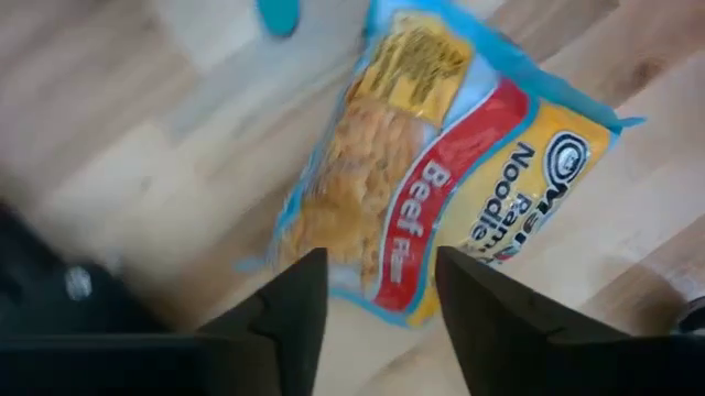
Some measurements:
the point at x=74, y=240 distance from viewpoint = 16.1 centimeters.
the point at x=404, y=234 distance from viewpoint = 12.9 centimeters.
the point at x=485, y=342 distance from viewpoint = 7.5 centimeters.
the point at x=140, y=198 distance from viewpoint = 16.2 centimeters.
